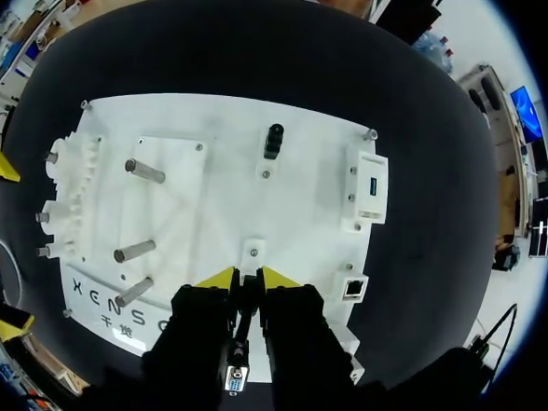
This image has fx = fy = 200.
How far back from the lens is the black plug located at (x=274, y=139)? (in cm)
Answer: 9.9 cm.
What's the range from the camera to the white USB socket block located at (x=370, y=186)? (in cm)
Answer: 12.6 cm.
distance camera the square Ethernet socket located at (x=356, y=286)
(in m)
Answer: 0.127 m.
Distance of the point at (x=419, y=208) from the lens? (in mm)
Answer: 163 mm.
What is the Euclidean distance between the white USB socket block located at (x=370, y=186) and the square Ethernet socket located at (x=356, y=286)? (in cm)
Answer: 7.2 cm.
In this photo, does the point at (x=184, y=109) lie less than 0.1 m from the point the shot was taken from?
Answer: No.
